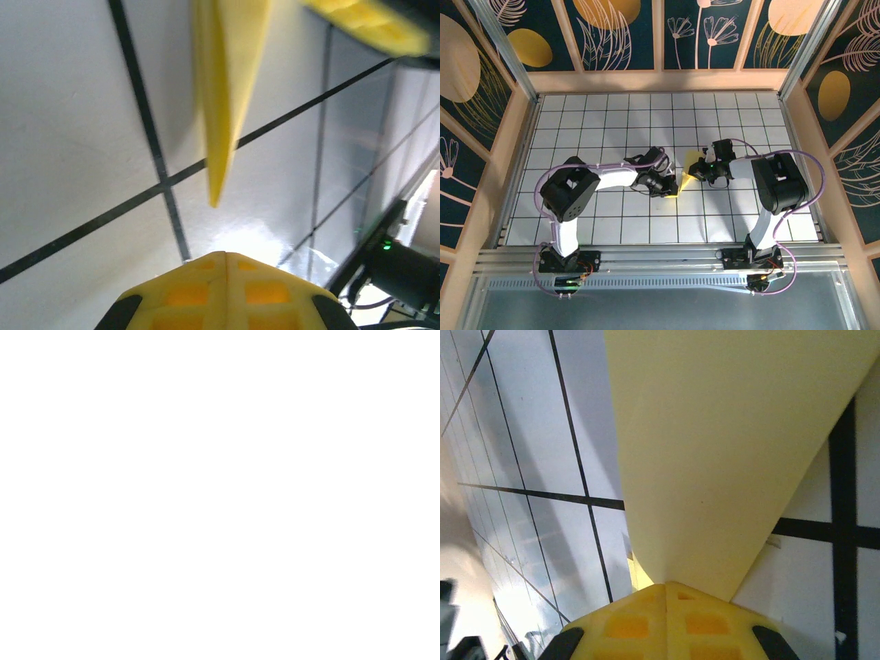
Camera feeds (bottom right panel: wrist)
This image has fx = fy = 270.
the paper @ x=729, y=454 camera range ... 0.060 metres
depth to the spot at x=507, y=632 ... 0.633 metres
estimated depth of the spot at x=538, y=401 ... 0.137 metres
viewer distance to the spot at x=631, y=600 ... 0.077 metres
